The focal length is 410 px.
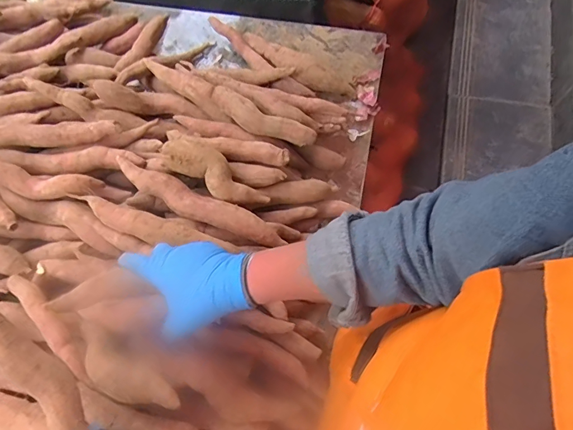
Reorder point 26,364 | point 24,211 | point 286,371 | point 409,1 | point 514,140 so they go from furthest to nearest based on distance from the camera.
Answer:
point 514,140, point 409,1, point 24,211, point 286,371, point 26,364

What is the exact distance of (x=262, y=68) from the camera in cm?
71.5

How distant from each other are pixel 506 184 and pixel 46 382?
1.295 feet

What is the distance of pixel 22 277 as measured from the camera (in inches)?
21.33

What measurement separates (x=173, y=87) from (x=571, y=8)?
56.28 inches

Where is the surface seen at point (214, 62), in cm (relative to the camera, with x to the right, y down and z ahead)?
(-13.6, -28.8, 77.3)

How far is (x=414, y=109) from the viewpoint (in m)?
1.499

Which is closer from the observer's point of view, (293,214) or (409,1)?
(293,214)

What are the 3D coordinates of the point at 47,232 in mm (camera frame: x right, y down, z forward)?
(-349, 25, 594)

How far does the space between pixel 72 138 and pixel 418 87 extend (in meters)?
1.262

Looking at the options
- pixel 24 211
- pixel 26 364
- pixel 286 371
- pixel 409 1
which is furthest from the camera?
pixel 409 1

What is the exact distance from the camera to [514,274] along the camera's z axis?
193 mm

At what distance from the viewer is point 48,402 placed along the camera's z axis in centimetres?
34.4

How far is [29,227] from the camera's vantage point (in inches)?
23.01

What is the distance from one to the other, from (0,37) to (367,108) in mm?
664

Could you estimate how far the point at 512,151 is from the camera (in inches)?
56.42

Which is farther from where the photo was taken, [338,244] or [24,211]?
[24,211]

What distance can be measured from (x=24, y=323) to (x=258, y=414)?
31.1cm

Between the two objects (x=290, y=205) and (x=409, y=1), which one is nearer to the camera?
(x=290, y=205)

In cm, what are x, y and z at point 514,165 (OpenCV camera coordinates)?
(79.8, -17.5, 142.5)

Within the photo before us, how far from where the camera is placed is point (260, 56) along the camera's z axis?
0.734m

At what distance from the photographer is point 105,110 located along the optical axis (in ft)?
2.139

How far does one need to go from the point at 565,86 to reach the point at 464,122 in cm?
35.0
